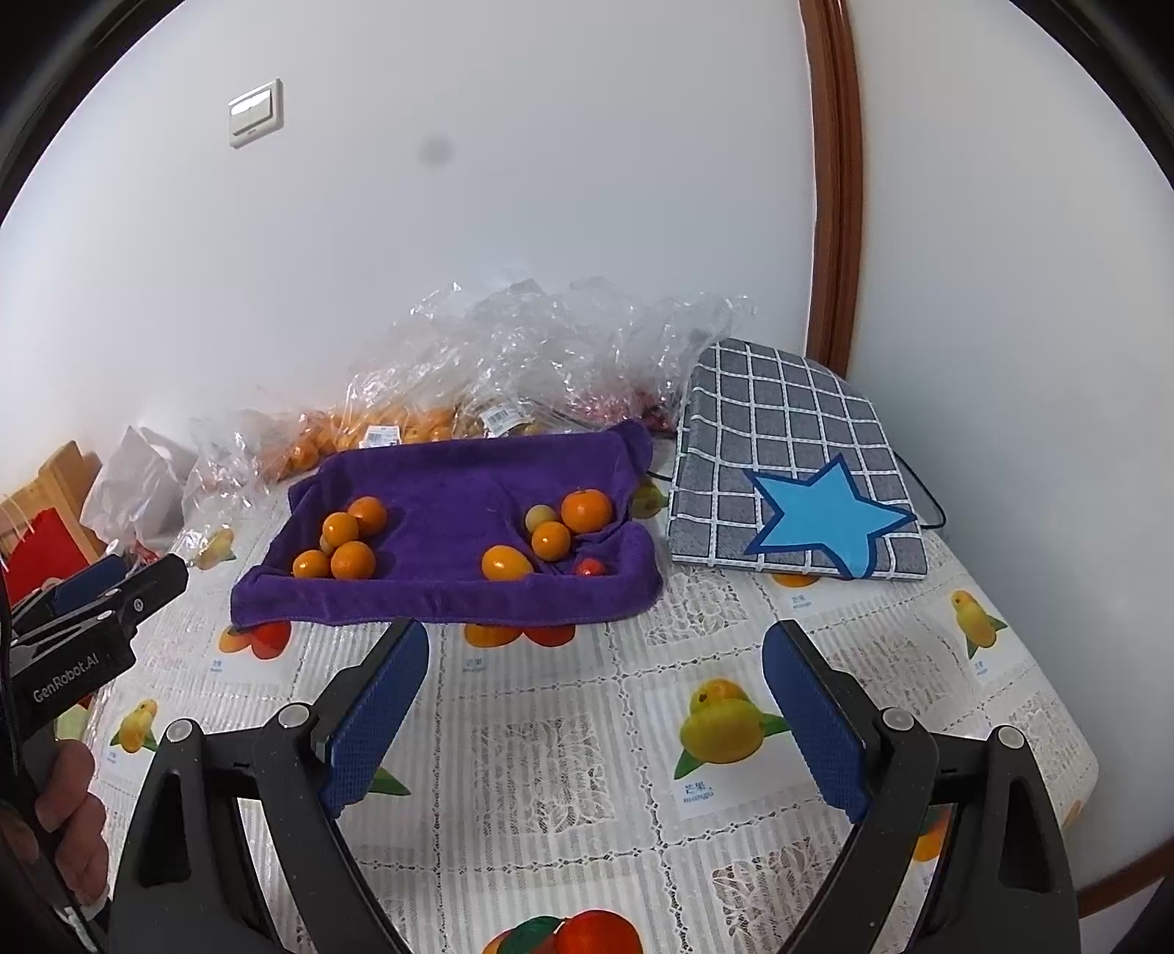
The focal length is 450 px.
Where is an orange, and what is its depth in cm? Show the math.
Position in the image: (585, 508)
Endpoints: (560, 511), (613, 511)
Apparent size = 613 - 560 = 53 px
Real size ≈ 4.3 cm
Depth = focal length · real size / apparent size = 450 · 4.3 / 53 = 36.5 cm
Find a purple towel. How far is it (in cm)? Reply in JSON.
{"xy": [454, 498], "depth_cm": 44.1}
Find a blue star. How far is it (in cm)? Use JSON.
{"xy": [821, 511], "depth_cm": 36.7}
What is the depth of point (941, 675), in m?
0.242
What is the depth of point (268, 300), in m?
0.478
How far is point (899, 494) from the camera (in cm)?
36.6
